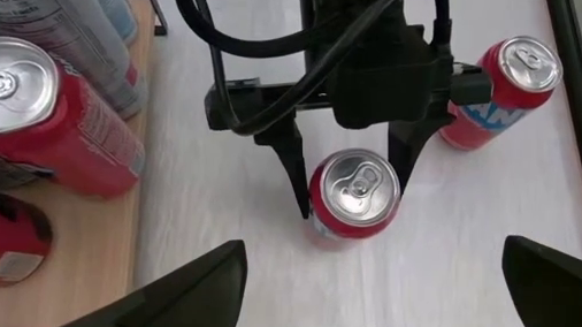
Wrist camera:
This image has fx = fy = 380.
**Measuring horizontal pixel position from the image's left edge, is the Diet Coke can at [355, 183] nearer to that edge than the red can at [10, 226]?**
no

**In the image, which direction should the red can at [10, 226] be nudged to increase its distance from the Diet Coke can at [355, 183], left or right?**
left

